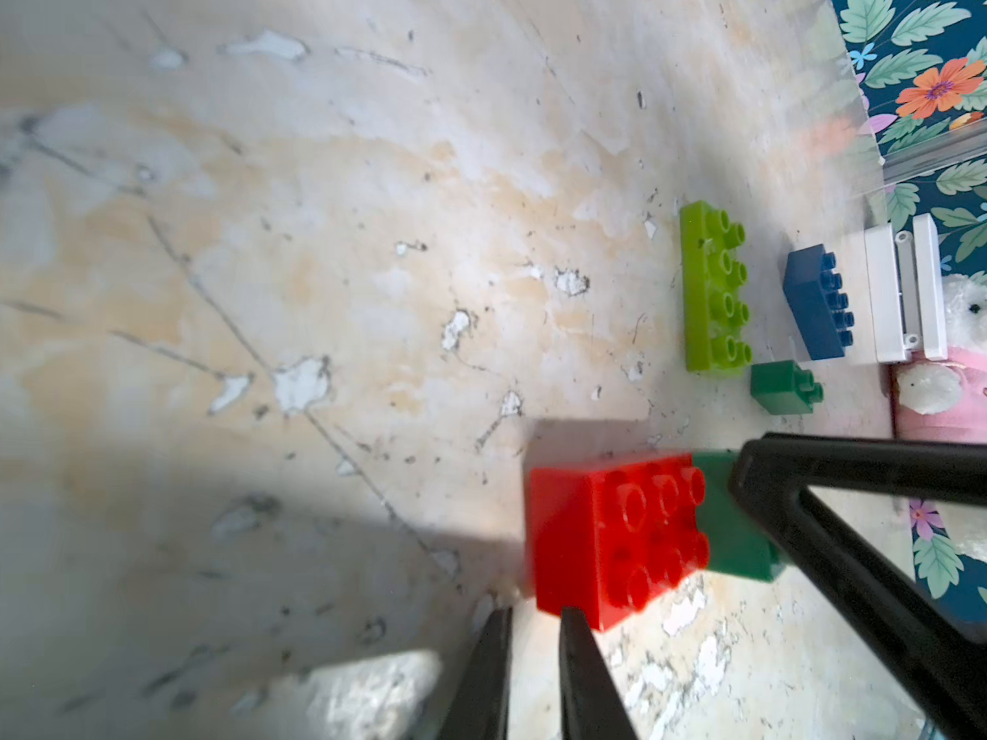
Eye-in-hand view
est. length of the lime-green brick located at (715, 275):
6.1cm
